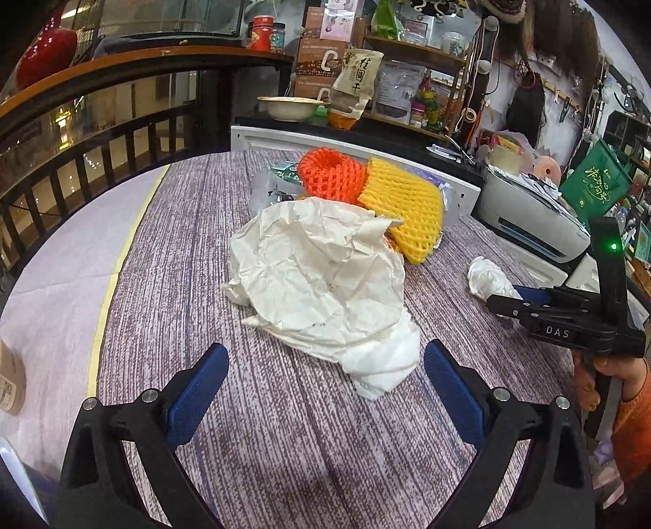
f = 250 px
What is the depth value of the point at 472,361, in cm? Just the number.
18.3
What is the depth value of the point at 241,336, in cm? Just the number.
17.6
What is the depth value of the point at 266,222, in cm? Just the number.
18.4
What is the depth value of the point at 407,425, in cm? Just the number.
14.1
